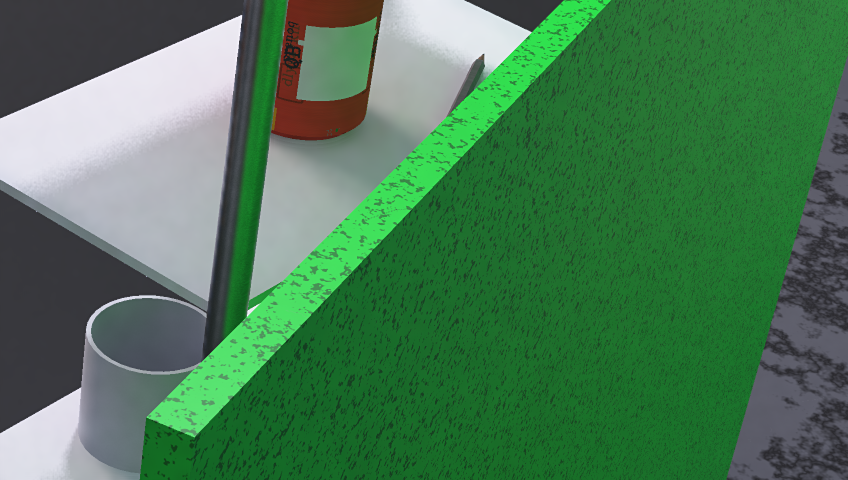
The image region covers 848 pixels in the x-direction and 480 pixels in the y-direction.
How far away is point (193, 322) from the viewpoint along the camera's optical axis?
1439mm

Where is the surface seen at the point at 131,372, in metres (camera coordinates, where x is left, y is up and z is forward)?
(0.181, -0.082, 1.369)

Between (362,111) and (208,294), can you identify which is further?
(362,111)

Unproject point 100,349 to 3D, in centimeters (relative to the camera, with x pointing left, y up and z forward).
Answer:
(20.9, -7.1, 143.5)

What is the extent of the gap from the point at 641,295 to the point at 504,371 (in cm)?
32.8

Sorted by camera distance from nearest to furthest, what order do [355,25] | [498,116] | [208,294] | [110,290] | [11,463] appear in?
[498,116]
[208,294]
[355,25]
[11,463]
[110,290]

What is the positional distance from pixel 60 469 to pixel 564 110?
0.452 meters

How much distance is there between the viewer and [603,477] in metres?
1.644

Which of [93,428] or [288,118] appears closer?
[288,118]

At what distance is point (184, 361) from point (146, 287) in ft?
0.498

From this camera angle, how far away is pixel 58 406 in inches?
57.31

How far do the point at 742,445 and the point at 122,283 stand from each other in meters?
1.588

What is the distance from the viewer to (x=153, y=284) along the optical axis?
1601mm

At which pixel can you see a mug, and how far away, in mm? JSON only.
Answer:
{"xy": [126, 389], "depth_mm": 1377}

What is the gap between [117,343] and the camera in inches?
56.96

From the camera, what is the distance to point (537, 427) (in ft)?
4.450

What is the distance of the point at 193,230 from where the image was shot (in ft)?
3.990

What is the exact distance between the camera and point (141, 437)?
139.5cm
